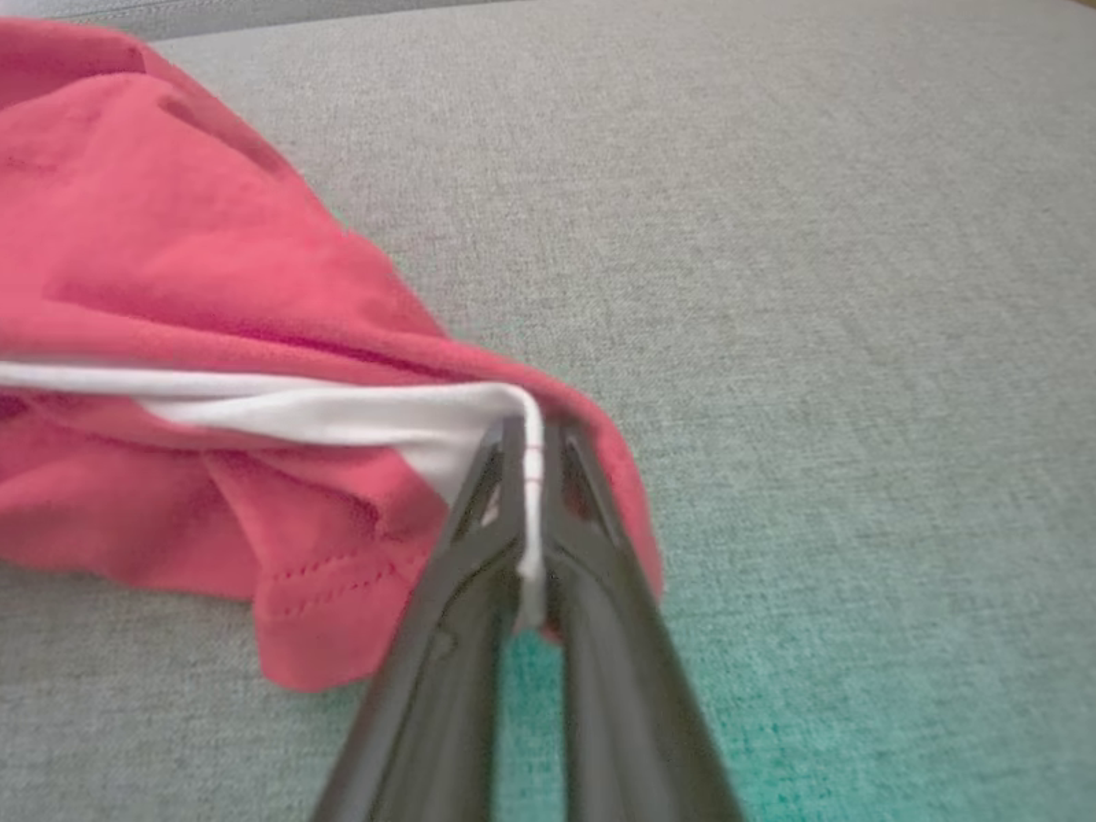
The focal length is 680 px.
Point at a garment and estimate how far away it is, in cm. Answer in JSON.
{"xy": [113, 373], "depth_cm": 11.2}
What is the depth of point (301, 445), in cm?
11.1
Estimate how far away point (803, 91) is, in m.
0.24
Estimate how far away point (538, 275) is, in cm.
17.5
